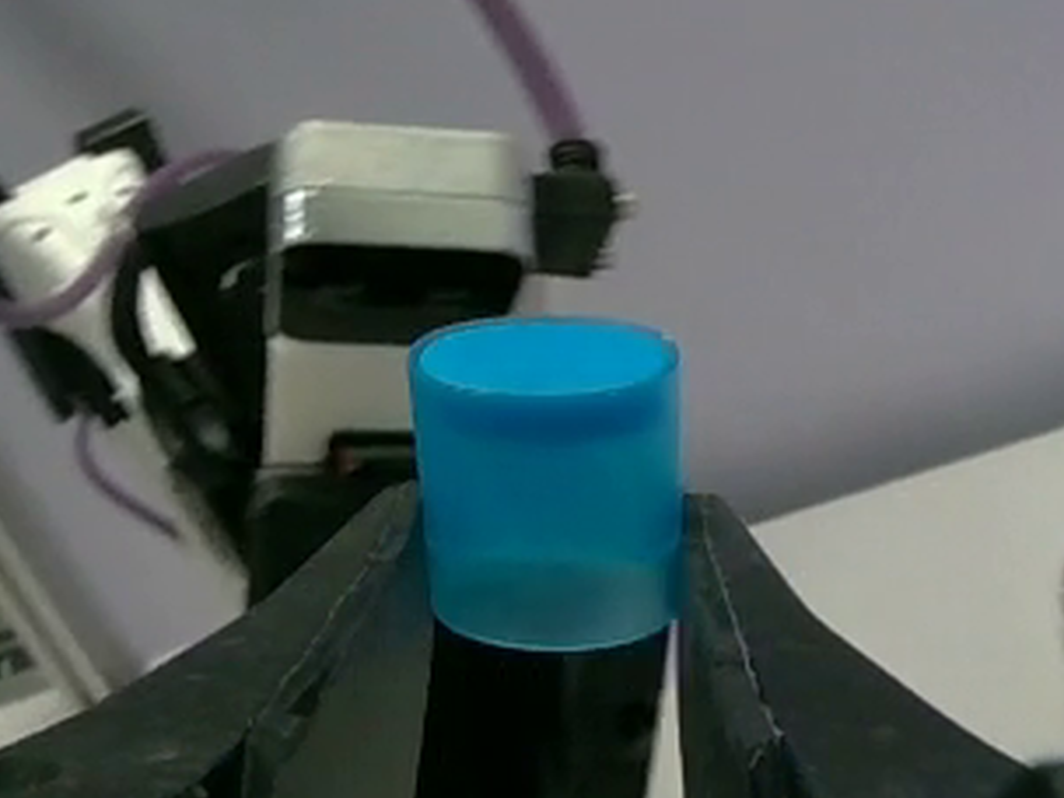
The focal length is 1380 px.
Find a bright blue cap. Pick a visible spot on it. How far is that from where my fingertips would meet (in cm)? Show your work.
Where the fingertips would meet: pixel (554, 520), depth ≈ 14.9 cm
Bright blue cap: pixel (544, 414), depth ≈ 12.7 cm
Forward = object depth - fingertip depth = 12.7 - 14.9 = -2.2 cm
Right of the fingertips ≈ 0.0 cm
Down from the fingertips ≈ -1.3 cm
Total distance = sqrt(forward^2 + right^2 + down^2) = sqrt((-2.2)^2 + 0.0^2 + (-1.3)^2) = 2.6 cm
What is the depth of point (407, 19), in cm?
77.8
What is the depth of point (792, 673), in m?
0.093
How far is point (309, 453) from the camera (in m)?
0.253
